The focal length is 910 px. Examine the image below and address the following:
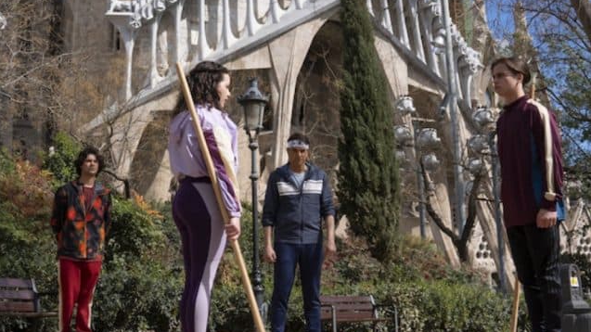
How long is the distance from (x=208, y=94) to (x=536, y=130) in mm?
1907

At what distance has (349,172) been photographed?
20573 millimetres

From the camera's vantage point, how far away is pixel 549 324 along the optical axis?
522 centimetres

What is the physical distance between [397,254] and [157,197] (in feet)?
34.0

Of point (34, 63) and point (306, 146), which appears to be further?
point (34, 63)

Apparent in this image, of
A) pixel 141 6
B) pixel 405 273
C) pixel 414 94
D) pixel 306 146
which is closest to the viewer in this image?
pixel 306 146

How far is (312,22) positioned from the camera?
2969cm

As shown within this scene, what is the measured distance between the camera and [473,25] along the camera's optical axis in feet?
124

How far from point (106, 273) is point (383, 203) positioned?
10.8m

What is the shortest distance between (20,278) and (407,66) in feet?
78.3

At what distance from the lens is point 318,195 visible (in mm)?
6634

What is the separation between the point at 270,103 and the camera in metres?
29.8

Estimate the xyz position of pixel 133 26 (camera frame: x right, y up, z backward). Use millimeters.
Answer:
(-4899, 4215, -27352)

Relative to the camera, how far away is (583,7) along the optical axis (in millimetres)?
8722

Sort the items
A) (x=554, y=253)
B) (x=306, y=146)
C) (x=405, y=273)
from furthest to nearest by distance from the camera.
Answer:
(x=405, y=273)
(x=306, y=146)
(x=554, y=253)

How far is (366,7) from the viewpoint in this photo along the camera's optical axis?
2222 centimetres

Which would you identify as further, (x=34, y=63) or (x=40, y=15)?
(x=40, y=15)

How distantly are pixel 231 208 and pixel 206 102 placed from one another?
0.61 meters

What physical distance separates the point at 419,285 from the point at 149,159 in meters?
15.5

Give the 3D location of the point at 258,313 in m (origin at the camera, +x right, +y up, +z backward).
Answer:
(-0.20, -0.78, -4.85)

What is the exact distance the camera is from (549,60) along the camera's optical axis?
1966 cm

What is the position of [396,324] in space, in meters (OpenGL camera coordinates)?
(1.32, -2.07, -12.12)

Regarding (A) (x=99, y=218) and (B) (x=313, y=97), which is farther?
(B) (x=313, y=97)
